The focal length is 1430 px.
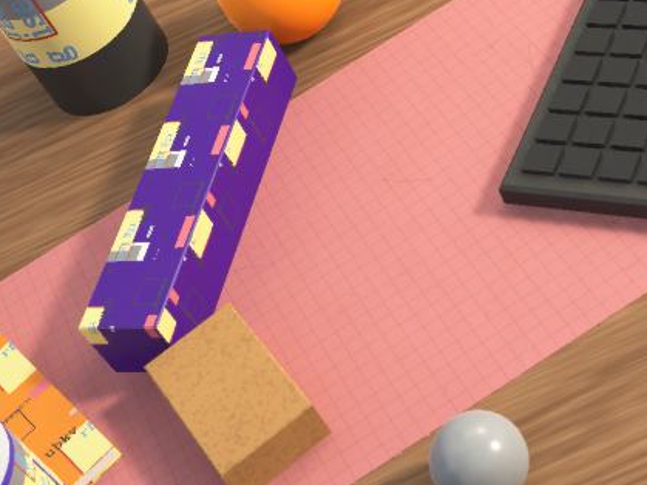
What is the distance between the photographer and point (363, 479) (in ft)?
1.985

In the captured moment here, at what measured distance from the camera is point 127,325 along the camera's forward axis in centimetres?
66.0

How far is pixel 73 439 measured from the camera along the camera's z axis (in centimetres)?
66.9

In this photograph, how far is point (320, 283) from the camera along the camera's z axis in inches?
26.91

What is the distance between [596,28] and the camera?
2.280 feet

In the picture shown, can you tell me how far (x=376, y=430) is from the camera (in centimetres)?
61.8

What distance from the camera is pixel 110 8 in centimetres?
79.4

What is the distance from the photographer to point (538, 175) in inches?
25.75

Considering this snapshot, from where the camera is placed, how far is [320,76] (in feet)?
2.556
